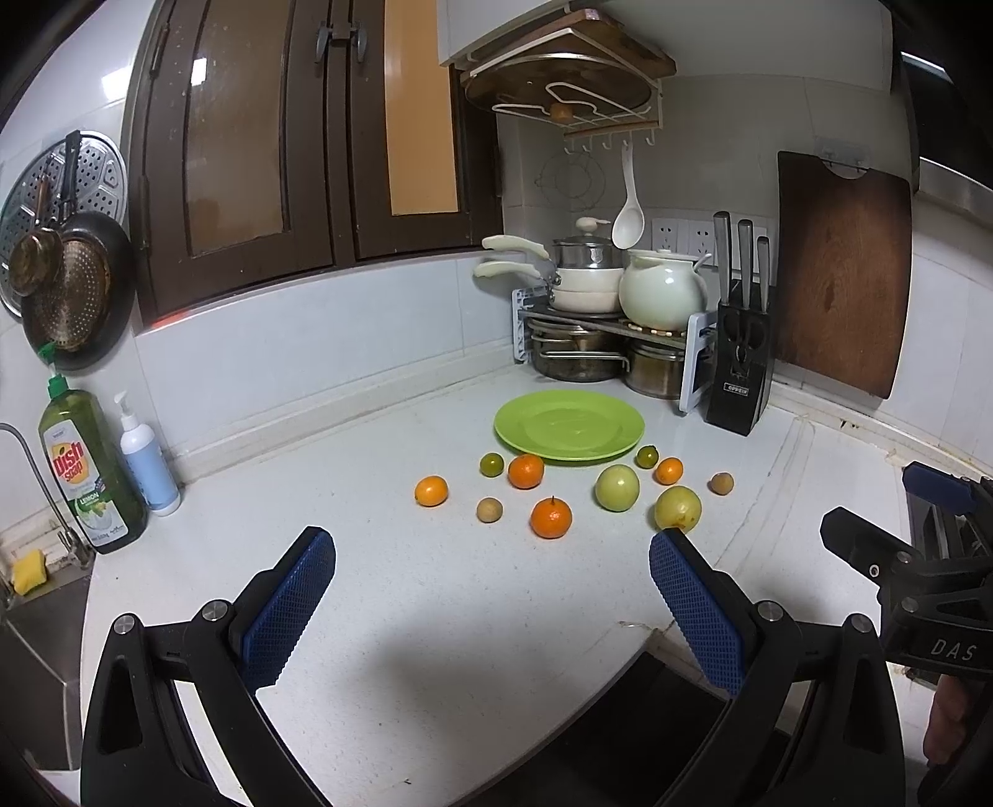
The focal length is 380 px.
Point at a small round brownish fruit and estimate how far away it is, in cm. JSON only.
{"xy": [722, 483], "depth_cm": 38.4}
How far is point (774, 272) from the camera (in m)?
0.512
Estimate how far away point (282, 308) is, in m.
0.507
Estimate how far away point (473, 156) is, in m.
0.685
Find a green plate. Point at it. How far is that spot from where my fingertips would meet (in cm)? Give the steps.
Where the fingertips would meet: at (492, 520), depth ≈ 13.1 cm
Green plate: at (553, 424), depth ≈ 56.8 cm
Forward = object depth - fingertip depth = 56.8 - 13.1 = 43.7 cm
Right of the fingertips ≈ 9.1 cm
Down from the fingertips ≈ -3.0 cm
Total distance = √(forward² + right² + down²) = √(43.7² + 9.1² + (-3.0)²) = 44.7 cm
